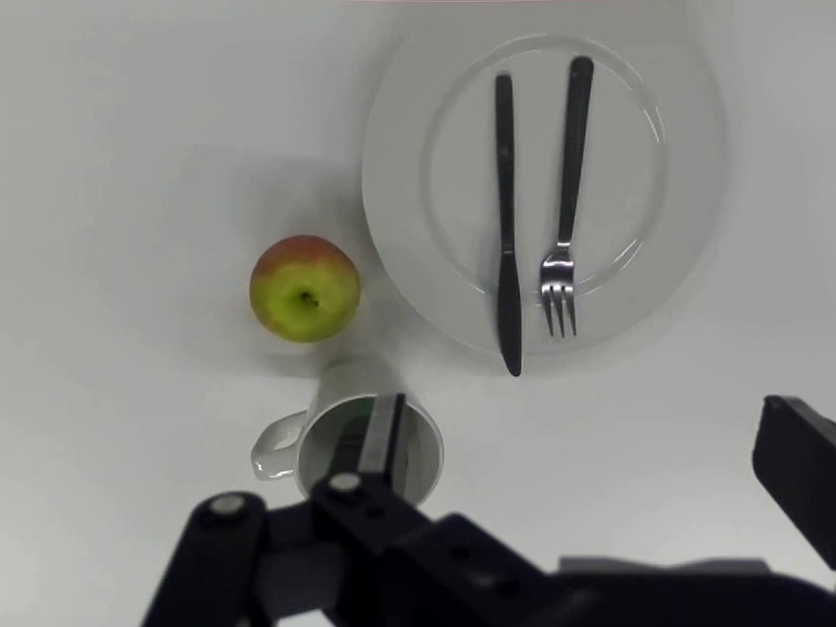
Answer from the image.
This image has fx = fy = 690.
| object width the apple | 2.5 in |
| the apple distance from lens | 15.7 in |
